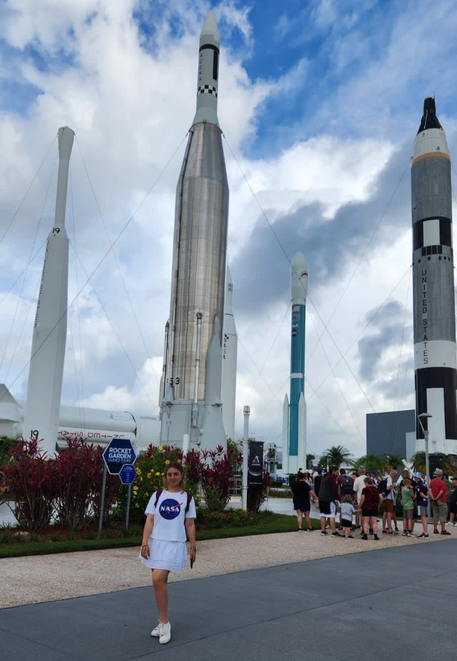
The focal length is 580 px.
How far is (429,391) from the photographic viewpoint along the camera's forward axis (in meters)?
41.1

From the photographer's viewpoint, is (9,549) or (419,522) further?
(419,522)

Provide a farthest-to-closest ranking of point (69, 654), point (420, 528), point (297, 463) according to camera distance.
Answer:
point (297, 463) > point (420, 528) > point (69, 654)

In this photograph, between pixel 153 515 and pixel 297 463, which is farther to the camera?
pixel 297 463

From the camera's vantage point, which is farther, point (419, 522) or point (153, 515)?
point (419, 522)

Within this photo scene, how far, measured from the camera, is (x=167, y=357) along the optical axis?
92.1ft

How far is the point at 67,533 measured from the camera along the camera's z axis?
1196 centimetres

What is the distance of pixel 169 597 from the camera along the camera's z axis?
688cm

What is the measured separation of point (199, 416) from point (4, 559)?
17.2 meters

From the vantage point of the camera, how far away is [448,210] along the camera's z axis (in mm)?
43625

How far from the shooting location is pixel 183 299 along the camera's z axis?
27.6 meters

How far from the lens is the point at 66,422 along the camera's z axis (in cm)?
4844

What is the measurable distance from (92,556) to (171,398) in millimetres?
16986

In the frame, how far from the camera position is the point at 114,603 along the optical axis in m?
6.49

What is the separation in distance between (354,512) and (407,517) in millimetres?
1907

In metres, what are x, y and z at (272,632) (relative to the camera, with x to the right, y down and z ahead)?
(0.42, 2.88, 5.52)

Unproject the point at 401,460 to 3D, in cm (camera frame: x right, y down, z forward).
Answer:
(1385, 1040, 4619)

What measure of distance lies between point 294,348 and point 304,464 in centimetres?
974

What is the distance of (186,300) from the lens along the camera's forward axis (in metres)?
27.5

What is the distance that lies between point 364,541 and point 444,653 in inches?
350

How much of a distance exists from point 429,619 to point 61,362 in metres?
18.4

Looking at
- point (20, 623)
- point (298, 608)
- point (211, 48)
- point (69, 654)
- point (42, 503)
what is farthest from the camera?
point (211, 48)

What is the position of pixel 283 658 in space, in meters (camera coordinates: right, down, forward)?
(0.45, 2.69, 4.75)
